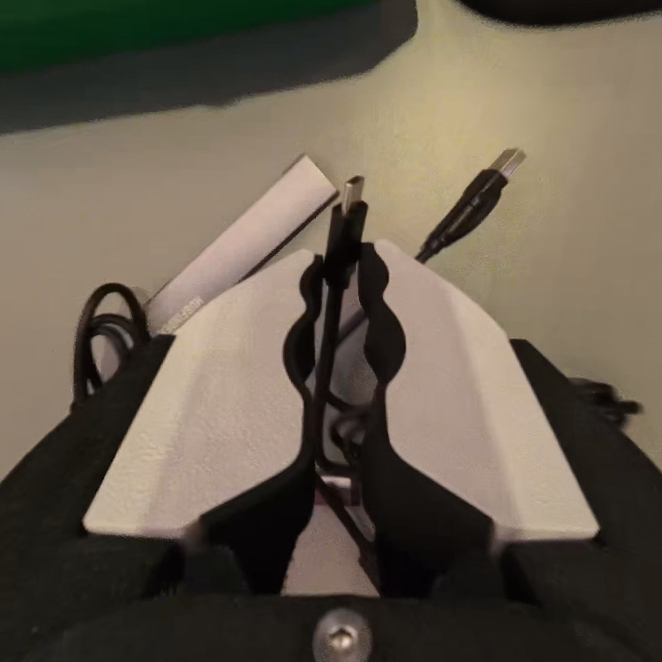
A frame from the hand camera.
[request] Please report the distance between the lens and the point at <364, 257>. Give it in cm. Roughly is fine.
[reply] 12 cm from the camera.
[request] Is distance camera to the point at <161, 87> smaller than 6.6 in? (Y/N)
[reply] N
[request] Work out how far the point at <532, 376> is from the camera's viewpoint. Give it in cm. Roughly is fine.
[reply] Maybe 9 cm.
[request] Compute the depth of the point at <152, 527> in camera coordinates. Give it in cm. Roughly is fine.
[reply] 7 cm, roughly.
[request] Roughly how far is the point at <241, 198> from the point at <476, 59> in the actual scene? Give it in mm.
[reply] Close to 114 mm.
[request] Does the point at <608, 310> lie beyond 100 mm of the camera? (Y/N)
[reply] Y
